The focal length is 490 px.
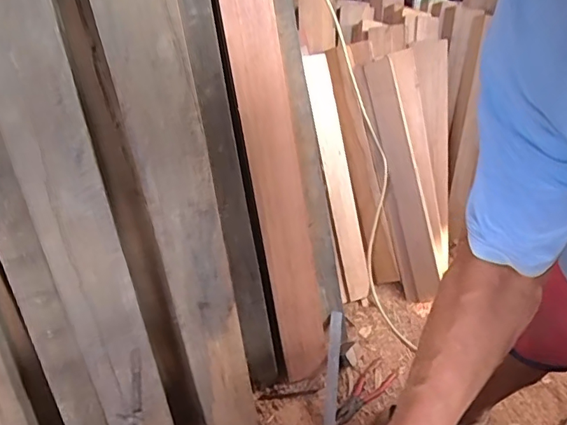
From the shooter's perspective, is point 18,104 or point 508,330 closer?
point 508,330

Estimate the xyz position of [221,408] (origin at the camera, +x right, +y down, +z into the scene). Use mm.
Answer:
(-130, 407, 1020)

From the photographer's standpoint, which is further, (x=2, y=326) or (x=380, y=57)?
(x=380, y=57)

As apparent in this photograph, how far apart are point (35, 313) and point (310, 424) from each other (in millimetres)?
664

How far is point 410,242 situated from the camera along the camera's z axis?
1.379 m

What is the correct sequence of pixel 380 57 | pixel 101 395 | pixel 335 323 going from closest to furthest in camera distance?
pixel 101 395 → pixel 335 323 → pixel 380 57

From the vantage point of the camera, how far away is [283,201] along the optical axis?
1.083 m

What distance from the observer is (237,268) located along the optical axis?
1002 mm

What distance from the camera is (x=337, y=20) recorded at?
143.8 centimetres

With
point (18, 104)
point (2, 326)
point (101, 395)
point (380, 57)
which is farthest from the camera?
point (380, 57)

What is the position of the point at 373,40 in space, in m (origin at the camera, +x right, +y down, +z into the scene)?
(0.257, -0.494, 1.407)

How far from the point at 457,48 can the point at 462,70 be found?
0.209ft

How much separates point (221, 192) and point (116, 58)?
0.304m

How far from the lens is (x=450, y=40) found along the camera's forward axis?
1399 mm

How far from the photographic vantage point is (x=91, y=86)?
2.510 ft

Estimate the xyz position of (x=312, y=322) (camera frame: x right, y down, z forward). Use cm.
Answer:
(6.9, 26.5, 118.4)

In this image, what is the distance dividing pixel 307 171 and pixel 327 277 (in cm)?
26.5

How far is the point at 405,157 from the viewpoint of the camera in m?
1.348

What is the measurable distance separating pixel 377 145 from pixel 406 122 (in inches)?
3.93

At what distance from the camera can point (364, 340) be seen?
126.4 centimetres

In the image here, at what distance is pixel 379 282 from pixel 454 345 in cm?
96.6

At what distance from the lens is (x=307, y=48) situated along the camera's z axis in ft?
4.432
